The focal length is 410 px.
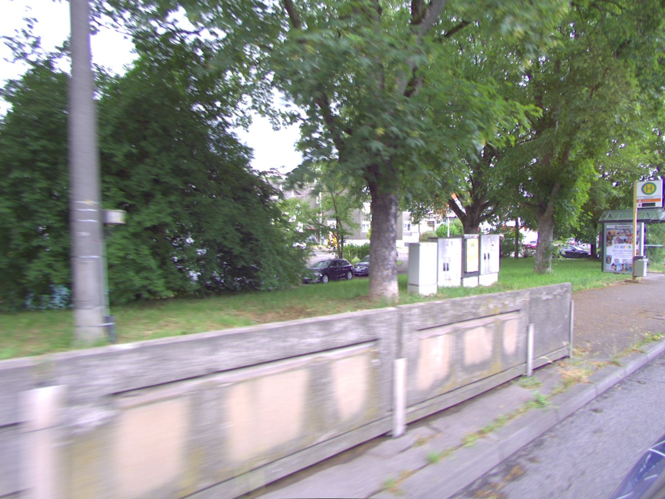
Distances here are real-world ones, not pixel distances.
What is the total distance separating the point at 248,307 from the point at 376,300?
7.42 feet

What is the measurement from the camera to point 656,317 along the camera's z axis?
7.96 meters

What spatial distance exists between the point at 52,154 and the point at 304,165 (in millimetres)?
5303

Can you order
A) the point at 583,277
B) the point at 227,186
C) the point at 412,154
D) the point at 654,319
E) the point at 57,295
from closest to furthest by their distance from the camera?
the point at 412,154 < the point at 654,319 < the point at 57,295 < the point at 227,186 < the point at 583,277

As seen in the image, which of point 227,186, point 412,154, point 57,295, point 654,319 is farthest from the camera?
point 227,186

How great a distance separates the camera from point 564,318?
296 inches

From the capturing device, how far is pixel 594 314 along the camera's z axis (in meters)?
7.86

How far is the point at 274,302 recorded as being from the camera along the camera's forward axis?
7665 mm

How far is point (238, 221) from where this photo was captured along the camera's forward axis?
30.0 ft

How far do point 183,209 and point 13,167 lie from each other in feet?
8.85

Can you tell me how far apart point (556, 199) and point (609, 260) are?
5446mm

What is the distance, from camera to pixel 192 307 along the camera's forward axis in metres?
7.06

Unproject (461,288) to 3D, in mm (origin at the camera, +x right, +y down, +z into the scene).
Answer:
(2832, 815, 9051)

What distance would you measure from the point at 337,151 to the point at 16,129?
5336mm

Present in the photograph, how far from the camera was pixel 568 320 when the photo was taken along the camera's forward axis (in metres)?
7.30

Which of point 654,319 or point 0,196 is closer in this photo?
point 0,196

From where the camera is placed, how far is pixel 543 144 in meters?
13.0

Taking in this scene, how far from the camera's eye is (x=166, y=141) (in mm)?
7779

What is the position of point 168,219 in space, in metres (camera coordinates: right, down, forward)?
(-3.14, -0.56, 7.86)

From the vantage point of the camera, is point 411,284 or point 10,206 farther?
point 411,284

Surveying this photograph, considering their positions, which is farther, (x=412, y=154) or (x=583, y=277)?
(x=583, y=277)

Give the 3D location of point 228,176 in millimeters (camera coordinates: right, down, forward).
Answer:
(-2552, -1726, 10105)

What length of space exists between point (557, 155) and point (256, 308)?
37.9ft
